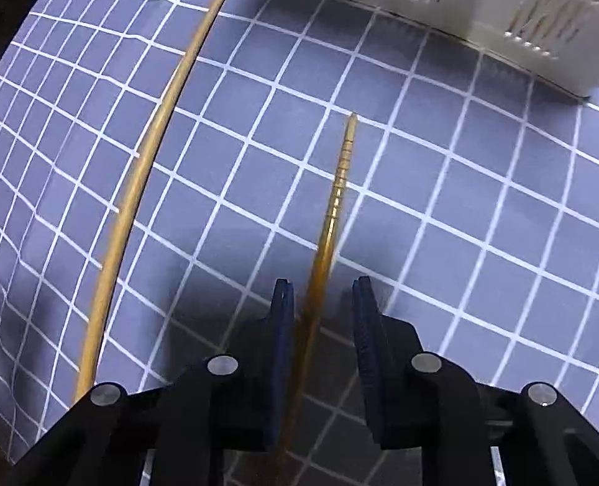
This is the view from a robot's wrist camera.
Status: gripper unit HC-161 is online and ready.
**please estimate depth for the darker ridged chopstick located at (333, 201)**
14.5cm.

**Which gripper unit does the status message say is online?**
HC-161

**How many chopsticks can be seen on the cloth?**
Two chopsticks

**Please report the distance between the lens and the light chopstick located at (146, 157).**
That's 16.5cm.

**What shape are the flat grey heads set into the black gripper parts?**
Round

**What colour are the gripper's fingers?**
The gripper's fingers are black.

